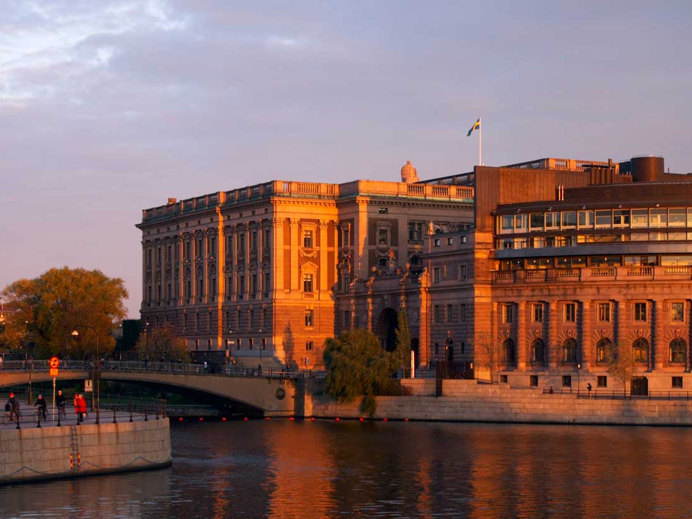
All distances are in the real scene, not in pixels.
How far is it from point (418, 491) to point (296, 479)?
731cm

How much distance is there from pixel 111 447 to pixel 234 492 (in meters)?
6.05

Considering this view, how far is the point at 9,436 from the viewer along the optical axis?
6678cm

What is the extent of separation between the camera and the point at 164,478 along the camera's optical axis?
7356 centimetres

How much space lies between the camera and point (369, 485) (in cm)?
7559

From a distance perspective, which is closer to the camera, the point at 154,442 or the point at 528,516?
the point at 528,516

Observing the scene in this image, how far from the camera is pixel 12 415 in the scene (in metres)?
71.5

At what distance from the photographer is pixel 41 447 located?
68.1 meters

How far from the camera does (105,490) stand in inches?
2628

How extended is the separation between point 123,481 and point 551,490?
773 inches

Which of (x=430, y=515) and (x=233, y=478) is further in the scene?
(x=233, y=478)

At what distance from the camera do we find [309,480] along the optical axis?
7749cm

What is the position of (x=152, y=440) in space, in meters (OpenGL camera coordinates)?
(-9.32, -8.72, -76.46)

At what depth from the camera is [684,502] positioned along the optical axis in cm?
6945

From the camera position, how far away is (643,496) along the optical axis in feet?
235

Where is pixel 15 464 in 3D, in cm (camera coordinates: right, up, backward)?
(-1390, -862, -6679)

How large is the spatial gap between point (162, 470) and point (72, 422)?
5.64 m

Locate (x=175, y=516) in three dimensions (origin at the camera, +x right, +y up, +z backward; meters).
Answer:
(-6.56, -9.86, -61.11)

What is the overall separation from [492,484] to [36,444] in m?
22.1

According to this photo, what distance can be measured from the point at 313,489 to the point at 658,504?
15.5 m

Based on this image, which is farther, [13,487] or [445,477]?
[445,477]
